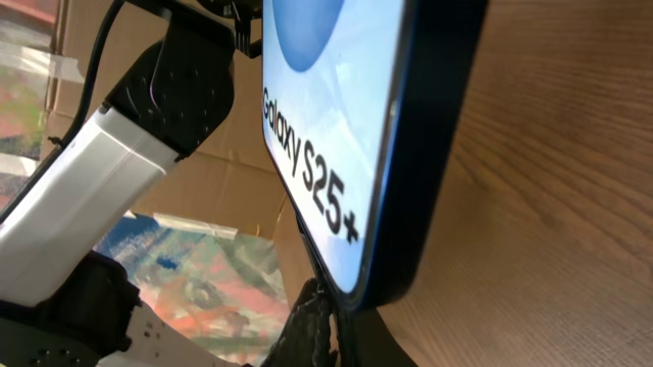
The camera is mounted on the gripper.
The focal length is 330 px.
(1) At what distance from the camera does the spot at (58, 177) appear?
Solution: 218 millimetres
(2) Which is farther out, the spot at (82, 21) or the spot at (106, 110)?
Solution: the spot at (82, 21)
(3) Please estimate how far the spot at (58, 177) lies from the spot at (441, 231).
Solution: 359 millimetres
(4) Estimate the real-world distance between the spot at (526, 142) and the spot at (206, 256).
Solution: 925 millimetres
(5) Could you estimate how far the spot at (441, 231) is from the camera?
Solution: 384 millimetres
